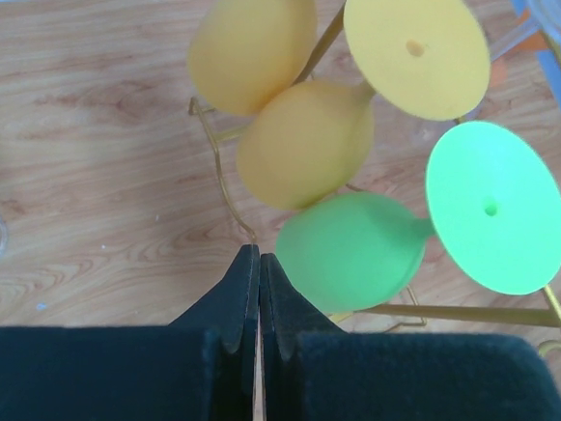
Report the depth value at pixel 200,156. 0.492m.
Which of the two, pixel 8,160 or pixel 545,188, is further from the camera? Pixel 8,160.
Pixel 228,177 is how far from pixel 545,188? 0.359m.
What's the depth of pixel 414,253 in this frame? 0.239m.
